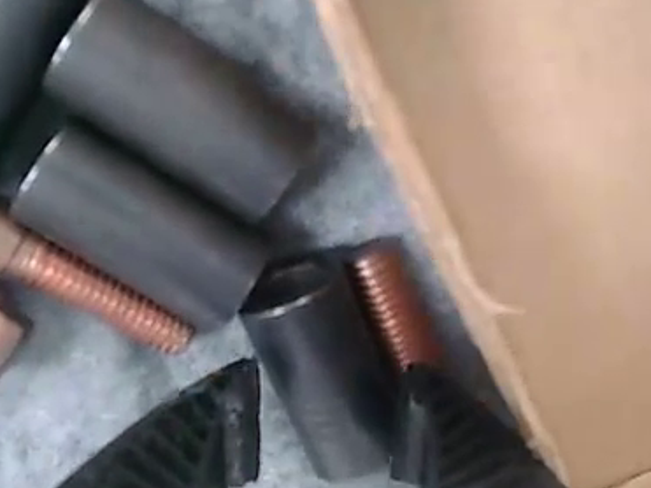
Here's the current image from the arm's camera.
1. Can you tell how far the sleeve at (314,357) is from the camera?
13.4 cm
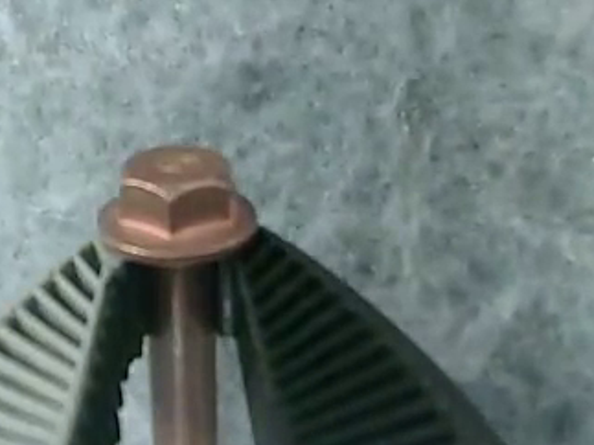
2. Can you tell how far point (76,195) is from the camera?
13.8 cm
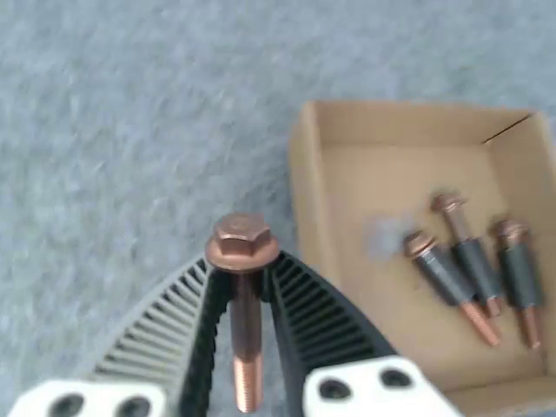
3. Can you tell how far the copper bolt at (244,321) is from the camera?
12.3 cm
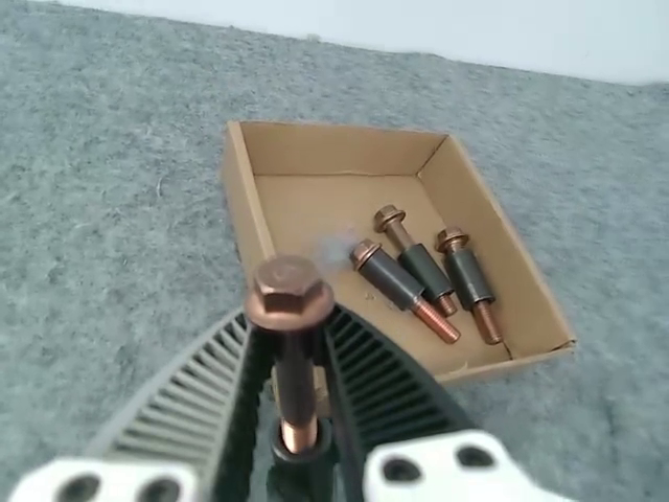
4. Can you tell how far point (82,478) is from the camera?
7.1 cm
